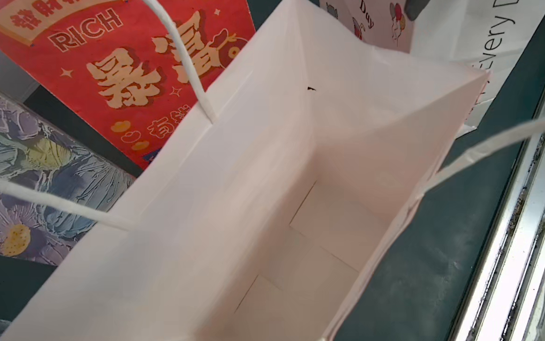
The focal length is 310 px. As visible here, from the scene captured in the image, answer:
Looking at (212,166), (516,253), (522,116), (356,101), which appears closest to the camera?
(212,166)

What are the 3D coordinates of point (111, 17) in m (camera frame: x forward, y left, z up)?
(0.298, 0.137, 0.123)

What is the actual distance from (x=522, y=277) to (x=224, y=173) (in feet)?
1.124

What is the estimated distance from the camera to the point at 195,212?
0.725 ft

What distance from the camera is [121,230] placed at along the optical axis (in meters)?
0.175

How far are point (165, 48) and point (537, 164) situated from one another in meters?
0.456

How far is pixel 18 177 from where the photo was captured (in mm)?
275

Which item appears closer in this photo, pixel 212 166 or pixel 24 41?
pixel 212 166

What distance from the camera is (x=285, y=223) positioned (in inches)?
14.99

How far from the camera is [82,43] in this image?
0.305 meters

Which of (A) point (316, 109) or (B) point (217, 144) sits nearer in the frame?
(B) point (217, 144)

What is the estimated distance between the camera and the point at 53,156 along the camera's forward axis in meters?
0.291

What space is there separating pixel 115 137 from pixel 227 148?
0.239 m

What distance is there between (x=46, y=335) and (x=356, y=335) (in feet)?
0.931

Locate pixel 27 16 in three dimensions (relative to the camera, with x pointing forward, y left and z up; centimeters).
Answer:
(27.2, 18.6, 11.0)

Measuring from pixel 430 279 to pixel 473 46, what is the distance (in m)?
0.231

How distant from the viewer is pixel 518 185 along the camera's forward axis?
0.356 meters

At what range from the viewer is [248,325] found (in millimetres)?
356

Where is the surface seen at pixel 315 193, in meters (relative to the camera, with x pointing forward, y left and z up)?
(0.397, -0.056, -0.027)

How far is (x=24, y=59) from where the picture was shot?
297 millimetres

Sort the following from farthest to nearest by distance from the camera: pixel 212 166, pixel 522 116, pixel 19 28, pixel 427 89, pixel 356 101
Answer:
pixel 522 116 > pixel 19 28 > pixel 356 101 > pixel 212 166 > pixel 427 89

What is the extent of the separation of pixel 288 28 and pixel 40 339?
204 millimetres

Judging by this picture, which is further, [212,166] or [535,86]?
[535,86]
